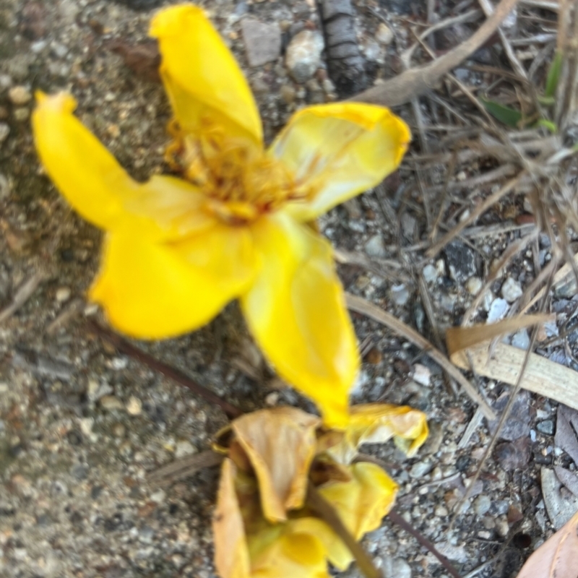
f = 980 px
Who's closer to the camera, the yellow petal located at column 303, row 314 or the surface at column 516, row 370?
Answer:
The yellow petal located at column 303, row 314
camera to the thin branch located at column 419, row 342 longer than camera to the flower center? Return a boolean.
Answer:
True
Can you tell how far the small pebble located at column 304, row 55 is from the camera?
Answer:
259 mm
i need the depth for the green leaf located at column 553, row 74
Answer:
253 mm
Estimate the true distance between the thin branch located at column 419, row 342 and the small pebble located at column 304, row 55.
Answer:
85 mm
